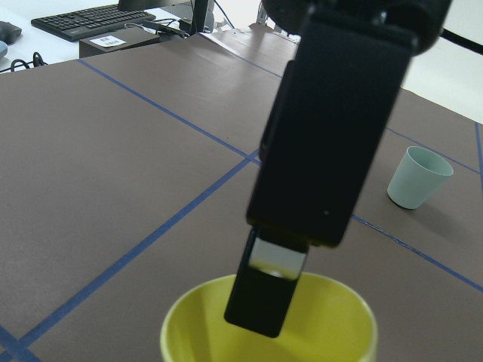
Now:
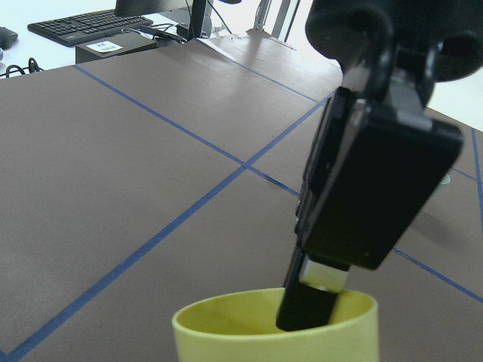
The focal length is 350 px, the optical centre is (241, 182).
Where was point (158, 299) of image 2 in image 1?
[165, 288]
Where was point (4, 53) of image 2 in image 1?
[8, 47]
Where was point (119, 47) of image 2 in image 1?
[122, 41]
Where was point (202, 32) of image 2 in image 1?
[205, 27]
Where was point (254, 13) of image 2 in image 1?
[257, 7]
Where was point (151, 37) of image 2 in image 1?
[154, 32]
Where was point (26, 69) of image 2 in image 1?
[31, 63]
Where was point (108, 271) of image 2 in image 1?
[115, 260]
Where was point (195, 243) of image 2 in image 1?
[200, 233]
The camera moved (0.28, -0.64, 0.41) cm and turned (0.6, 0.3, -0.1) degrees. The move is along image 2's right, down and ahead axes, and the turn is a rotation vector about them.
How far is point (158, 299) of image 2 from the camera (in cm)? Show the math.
Same point in image 1: (165, 288)
Lens distortion: small
Corrected for the turn = (165, 288) rotated by (-0.6, -0.3, 0.1) degrees = (163, 292)
Disparity in y = 292 - 299 = -7 px, too small to triangulate
Depth by eye ≈ 34.2 cm
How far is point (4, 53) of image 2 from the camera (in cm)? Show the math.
Same point in image 1: (8, 47)
Lens distortion: small
Corrected for the turn = (8, 47) rotated by (-0.6, -0.3, 0.1) degrees = (7, 50)
Disparity in x = 7 - 4 = 3 px, too small to triangulate
Depth by eye ≈ 80.8 cm
